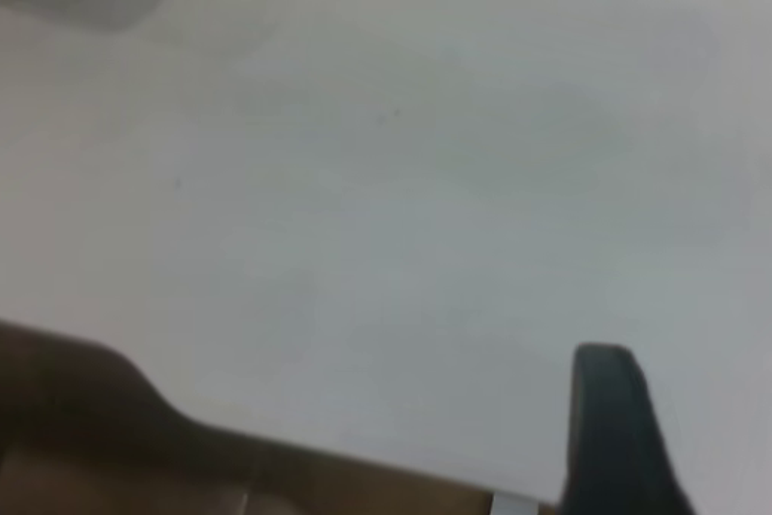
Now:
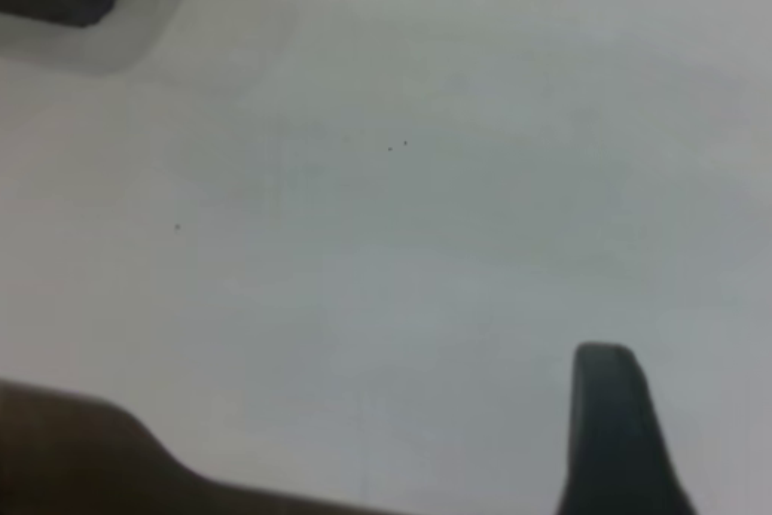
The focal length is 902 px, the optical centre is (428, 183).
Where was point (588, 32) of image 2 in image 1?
[574, 18]
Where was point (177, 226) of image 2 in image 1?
[173, 183]
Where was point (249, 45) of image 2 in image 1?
[248, 11]
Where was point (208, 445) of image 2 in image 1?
[195, 389]
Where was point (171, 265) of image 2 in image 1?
[166, 220]
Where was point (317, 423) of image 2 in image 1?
[296, 374]
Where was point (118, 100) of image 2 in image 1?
[120, 57]
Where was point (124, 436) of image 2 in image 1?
[116, 377]
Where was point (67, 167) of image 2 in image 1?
[69, 119]
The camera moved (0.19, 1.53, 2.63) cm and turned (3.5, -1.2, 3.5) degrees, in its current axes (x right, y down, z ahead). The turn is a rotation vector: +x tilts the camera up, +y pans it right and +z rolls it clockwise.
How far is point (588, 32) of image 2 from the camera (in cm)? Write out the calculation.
Same point in image 1: (574, 18)
Lens distortion: small
With the camera's turn undone = (574, 18) rotated by (-3.5, 1.2, -3.5) degrees = (583, 65)
Disparity in y = 65 - 32 = 33 px
Pixels from centre = 65 - 183 = -118 px
Depth = (focal length * move down - pixels from centre * move ahead) / disparity = (902 * 1.53 - (-118) * 2.63) / 33 = (1380.06 - (-310.34)) / 33 = 1690.4 / 33 = 51.2 cm
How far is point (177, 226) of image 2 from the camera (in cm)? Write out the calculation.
Same point in image 1: (173, 183)
Lens distortion: small
With the camera's turn undone = (173, 183) rotated by (-3.5, 1.2, -3.5) degrees = (195, 253)
Disparity in y = 253 - 226 = 27 px
Pixels from centre = 253 - 183 = 70 px
Depth = (focal length * move down - pixels from centre * move ahead) / disparity = (902 * 1.53 - 70 * 2.63) / 27 = (1380.06 - 184.1) / 27 = 1195.96 / 27 = 44.3 cm
